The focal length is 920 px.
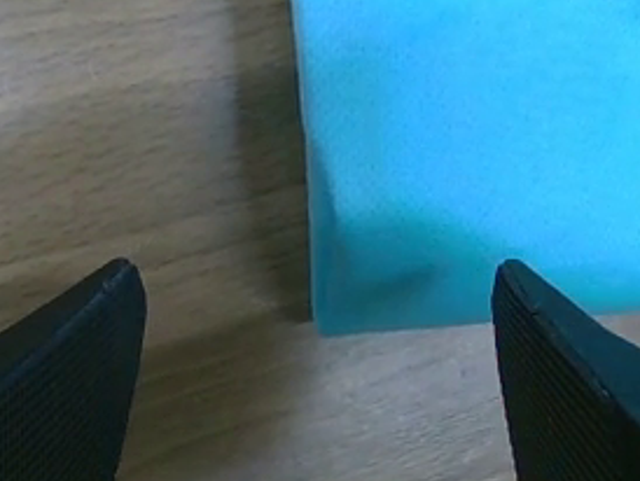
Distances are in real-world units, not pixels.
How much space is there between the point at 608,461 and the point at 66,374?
0.063 m

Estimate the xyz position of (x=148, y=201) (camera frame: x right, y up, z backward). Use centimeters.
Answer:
(-3.3, 0.8, -17.6)

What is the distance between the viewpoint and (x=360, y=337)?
0.190 m

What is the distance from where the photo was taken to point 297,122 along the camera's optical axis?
0.599ft

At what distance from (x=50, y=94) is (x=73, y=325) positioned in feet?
0.222

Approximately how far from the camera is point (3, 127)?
0.167 m

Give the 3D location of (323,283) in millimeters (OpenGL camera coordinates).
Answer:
(1, -8, -175)

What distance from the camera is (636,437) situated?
0.257 feet

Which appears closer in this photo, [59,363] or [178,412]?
[59,363]

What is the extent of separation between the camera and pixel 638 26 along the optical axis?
0.181 metres

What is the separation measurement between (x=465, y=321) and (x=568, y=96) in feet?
0.161

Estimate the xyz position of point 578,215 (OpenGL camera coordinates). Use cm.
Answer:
(5.2, 0.5, -18.2)

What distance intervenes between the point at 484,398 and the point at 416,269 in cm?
4.1

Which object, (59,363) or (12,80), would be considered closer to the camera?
(59,363)

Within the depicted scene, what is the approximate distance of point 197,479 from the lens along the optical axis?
0.183 metres

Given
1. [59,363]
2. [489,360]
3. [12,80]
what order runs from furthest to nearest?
[489,360]
[12,80]
[59,363]

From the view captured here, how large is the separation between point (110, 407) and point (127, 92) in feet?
0.216

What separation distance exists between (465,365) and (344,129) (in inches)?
2.41

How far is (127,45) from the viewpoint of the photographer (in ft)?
0.564

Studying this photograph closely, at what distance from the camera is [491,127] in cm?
17.6

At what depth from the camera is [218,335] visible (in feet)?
0.596

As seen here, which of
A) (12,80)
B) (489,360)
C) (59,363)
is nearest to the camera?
(59,363)

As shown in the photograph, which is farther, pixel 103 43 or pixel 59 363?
pixel 103 43
